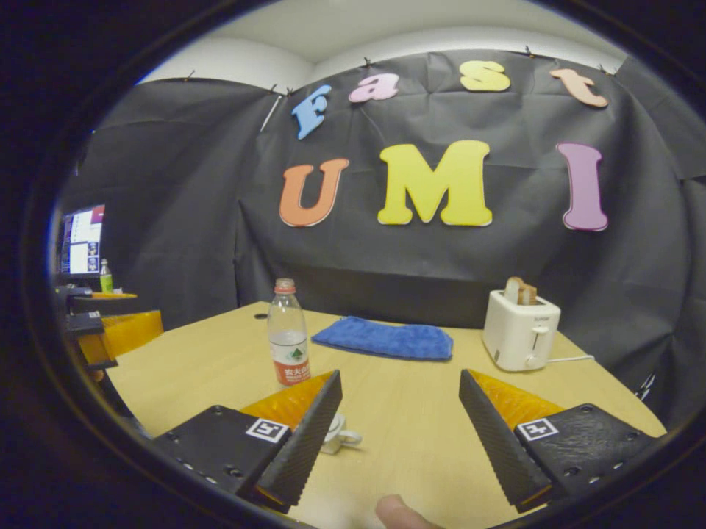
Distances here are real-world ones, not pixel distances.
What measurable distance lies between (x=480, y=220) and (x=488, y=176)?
0.158 m

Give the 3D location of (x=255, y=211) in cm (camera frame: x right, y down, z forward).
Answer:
(-46.5, -27.6, 101.8)

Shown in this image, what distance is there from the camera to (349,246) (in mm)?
795

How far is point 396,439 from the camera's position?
9.64 inches

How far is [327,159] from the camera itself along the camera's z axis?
2.890 feet

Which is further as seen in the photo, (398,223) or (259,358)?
(398,223)

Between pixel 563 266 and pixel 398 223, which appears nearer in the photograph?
pixel 563 266

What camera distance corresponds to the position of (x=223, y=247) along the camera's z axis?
3.464ft

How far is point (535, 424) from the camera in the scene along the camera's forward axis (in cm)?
4.8

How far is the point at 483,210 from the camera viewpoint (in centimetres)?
57.5

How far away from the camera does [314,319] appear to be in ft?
2.637

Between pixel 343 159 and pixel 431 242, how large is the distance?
0.516 metres

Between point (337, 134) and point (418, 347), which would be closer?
point (418, 347)

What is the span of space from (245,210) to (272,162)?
0.980 feet

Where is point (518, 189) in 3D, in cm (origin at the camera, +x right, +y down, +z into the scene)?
(44.6, -24.8, 51.0)

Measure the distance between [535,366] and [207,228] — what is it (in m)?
1.324

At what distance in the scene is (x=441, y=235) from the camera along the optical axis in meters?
0.647

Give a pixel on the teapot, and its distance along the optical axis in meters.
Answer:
[334, 434], 0.199 meters
